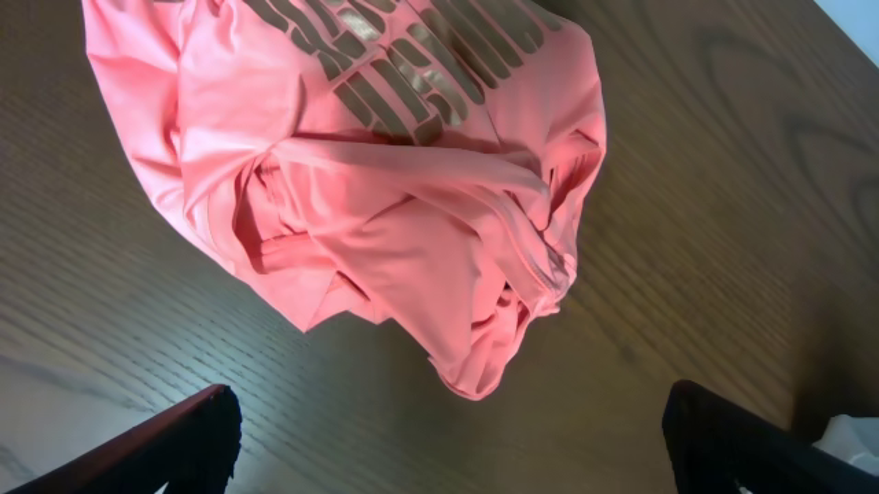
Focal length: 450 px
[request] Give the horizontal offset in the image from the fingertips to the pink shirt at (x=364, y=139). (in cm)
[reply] 4.4 cm left
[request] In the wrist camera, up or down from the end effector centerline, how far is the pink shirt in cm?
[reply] 1.6 cm up
